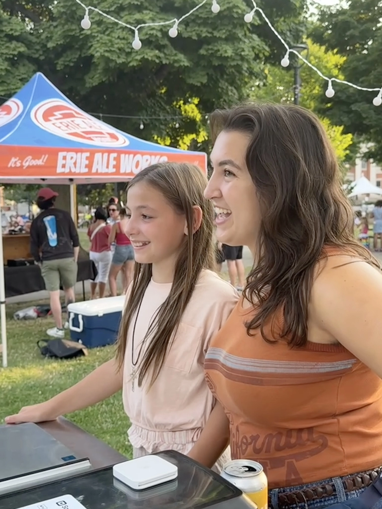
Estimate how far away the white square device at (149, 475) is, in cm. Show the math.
Opposite edges: (118, 479), (172, 463)
True span ≈ 9.2 cm
Span in pixels = √((172 - 118)² + (479 - 463)²) = 56 px
Focal length ≈ 530 px
Distance from the camera = focal length × true span / span in pixels = 530 × 9.2 / 56 = 87.1 cm
